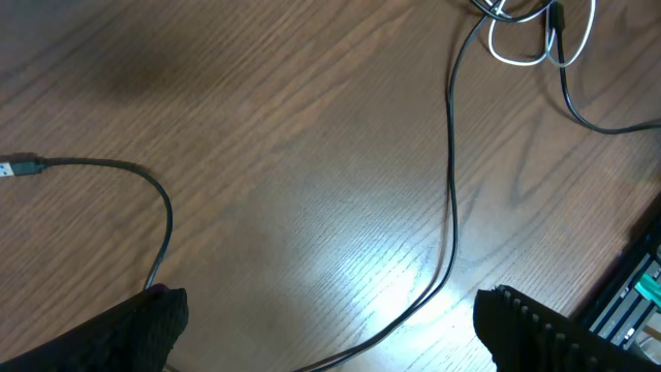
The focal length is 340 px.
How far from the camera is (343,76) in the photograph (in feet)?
1.108

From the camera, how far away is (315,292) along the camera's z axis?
0.345m

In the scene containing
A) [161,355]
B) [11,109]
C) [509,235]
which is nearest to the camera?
[161,355]

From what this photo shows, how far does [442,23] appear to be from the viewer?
353 mm

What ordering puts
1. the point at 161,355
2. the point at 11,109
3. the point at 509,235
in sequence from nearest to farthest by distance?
the point at 161,355 < the point at 11,109 < the point at 509,235

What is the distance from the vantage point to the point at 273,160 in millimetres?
331

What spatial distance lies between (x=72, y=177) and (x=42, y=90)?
0.080 metres

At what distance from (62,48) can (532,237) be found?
1.679 ft

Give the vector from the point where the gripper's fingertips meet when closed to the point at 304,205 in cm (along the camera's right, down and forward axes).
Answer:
(-2.8, -1.5, 24.3)

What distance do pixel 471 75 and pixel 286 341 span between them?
1.120 ft

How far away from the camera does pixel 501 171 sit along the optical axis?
37.3 centimetres

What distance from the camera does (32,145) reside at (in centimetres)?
29.5

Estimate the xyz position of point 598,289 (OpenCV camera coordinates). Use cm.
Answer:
(32.2, 12.5, 40.3)

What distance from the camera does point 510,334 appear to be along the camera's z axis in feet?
0.287

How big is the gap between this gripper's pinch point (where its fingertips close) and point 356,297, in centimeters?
27.1

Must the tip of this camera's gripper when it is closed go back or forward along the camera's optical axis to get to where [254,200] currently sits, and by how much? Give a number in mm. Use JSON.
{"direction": "forward", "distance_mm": 234}

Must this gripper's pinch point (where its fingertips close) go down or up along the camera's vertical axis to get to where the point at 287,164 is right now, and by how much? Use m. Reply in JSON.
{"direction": "up", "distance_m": 0.055}

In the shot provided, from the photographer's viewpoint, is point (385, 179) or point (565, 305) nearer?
point (385, 179)

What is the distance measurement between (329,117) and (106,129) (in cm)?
20.7

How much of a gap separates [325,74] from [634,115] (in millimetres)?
375

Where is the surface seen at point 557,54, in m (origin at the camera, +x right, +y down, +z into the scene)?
(0.254, -0.150, 0.377)

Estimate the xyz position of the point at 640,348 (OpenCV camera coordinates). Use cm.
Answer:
(36.4, 19.2, 39.4)

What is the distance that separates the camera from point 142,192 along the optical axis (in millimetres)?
312

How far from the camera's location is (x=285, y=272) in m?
0.338

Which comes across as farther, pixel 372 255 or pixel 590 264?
pixel 590 264

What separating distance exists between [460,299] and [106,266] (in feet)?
1.187

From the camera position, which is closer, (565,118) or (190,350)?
(190,350)
